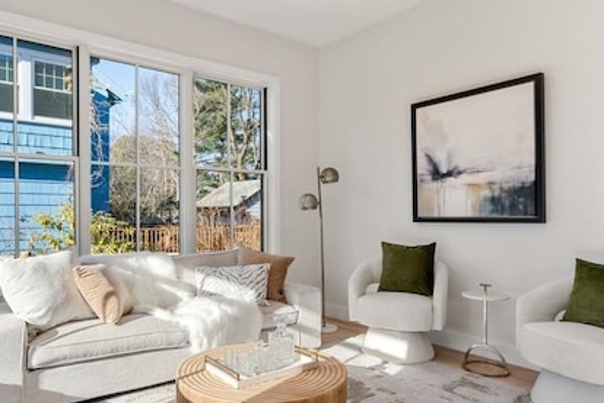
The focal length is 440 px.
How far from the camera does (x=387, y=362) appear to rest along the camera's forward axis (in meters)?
3.48

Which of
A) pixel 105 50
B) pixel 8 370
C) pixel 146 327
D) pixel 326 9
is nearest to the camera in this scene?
pixel 8 370

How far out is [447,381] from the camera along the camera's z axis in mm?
3115

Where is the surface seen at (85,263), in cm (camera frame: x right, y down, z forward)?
(-162, 46, 315)

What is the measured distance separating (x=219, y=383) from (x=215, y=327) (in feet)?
3.11

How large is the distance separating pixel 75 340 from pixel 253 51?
3.33 m

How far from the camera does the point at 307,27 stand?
15.3 feet

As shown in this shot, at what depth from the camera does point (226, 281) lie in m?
3.49

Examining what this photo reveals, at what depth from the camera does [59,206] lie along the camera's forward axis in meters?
3.39

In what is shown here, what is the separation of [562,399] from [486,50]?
2667 mm

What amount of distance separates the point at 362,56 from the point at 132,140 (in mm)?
2551

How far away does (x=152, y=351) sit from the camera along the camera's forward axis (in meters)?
2.77

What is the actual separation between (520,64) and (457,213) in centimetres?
126

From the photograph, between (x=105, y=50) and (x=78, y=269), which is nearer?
(x=78, y=269)

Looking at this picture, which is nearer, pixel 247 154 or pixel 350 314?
pixel 350 314

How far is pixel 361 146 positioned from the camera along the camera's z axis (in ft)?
15.7

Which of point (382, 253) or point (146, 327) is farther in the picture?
point (382, 253)

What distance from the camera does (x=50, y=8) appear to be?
332cm

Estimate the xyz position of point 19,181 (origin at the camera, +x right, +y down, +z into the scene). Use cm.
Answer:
(-217, -15, 321)

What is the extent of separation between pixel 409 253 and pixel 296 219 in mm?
1520

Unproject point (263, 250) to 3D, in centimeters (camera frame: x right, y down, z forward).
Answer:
(-44, 54, 483)

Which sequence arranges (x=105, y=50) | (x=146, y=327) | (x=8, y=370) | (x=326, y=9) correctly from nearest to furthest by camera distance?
1. (x=8, y=370)
2. (x=146, y=327)
3. (x=105, y=50)
4. (x=326, y=9)

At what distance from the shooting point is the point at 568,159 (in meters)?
3.36
